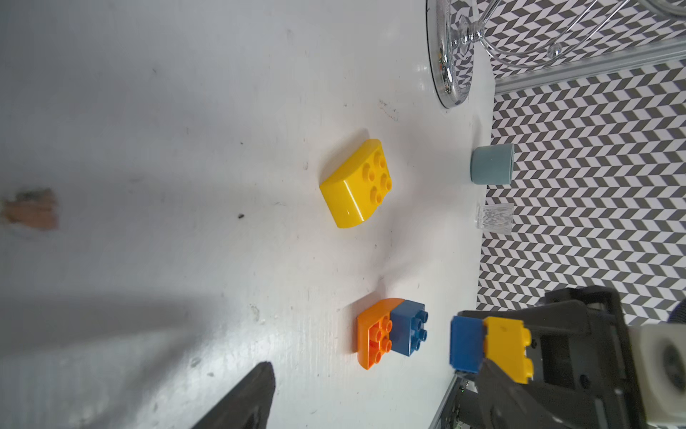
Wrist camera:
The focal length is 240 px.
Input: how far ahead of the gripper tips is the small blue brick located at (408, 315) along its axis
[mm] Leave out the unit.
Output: 90
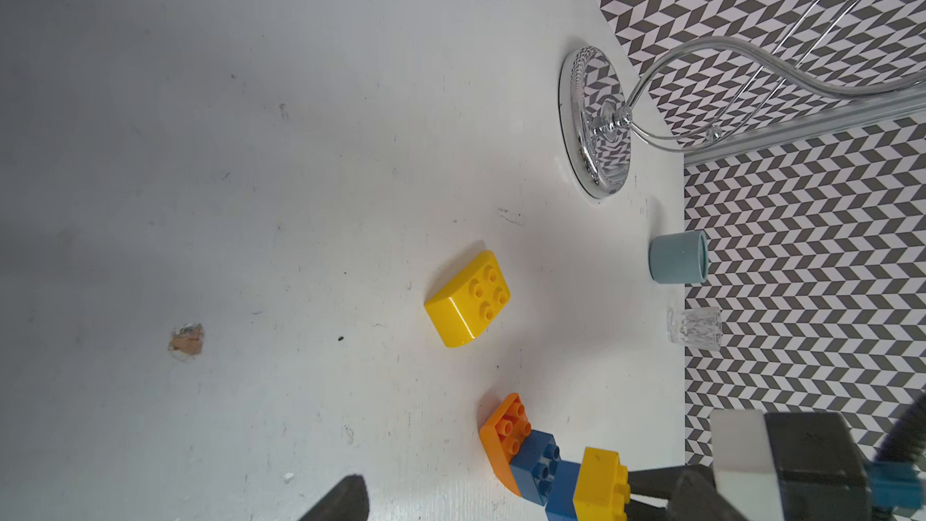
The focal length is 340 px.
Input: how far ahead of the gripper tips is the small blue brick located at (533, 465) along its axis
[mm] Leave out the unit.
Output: 97
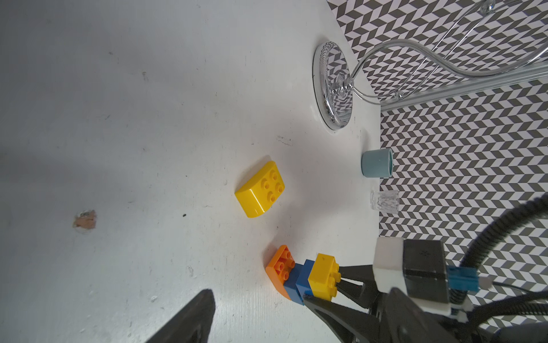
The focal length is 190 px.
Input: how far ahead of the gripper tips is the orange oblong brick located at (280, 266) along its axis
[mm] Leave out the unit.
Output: 107
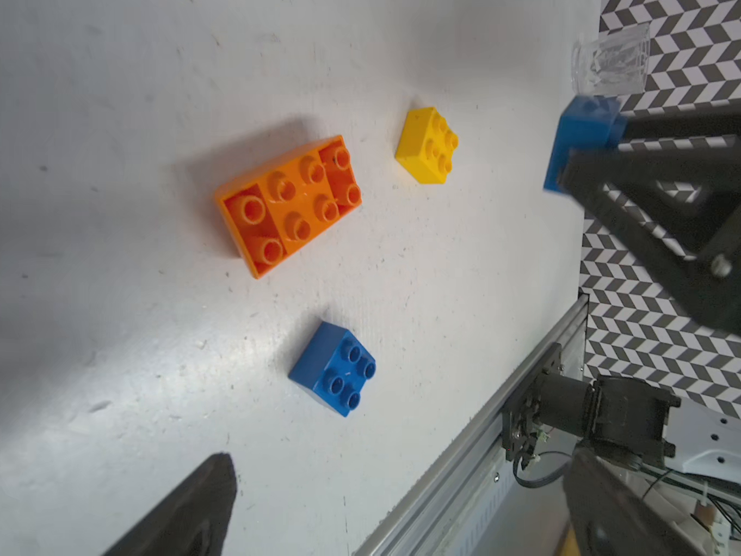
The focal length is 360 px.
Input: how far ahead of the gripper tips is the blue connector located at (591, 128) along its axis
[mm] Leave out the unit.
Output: 96
